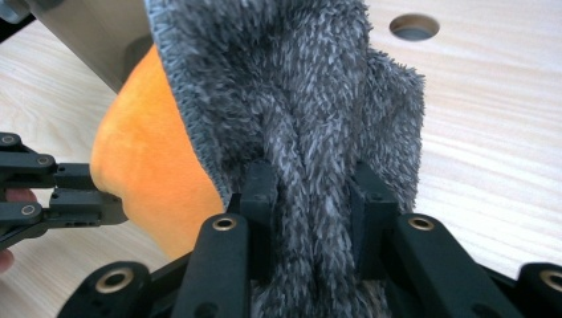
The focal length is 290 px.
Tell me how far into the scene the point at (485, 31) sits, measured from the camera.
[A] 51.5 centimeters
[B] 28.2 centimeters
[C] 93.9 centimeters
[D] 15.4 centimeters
B
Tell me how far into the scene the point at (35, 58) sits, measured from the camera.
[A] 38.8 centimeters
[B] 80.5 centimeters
A
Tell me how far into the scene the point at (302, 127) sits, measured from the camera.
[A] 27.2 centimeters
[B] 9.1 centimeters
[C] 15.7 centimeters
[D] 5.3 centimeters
B
